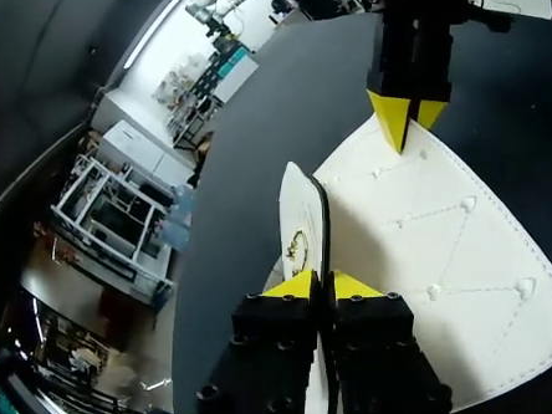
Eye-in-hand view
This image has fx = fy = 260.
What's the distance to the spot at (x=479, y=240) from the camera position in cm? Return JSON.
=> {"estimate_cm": 9}
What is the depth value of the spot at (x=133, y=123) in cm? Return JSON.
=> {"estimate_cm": 499}
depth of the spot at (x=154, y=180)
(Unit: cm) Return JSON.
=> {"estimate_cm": 441}
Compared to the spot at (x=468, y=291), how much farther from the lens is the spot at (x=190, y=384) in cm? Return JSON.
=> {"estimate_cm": 22}
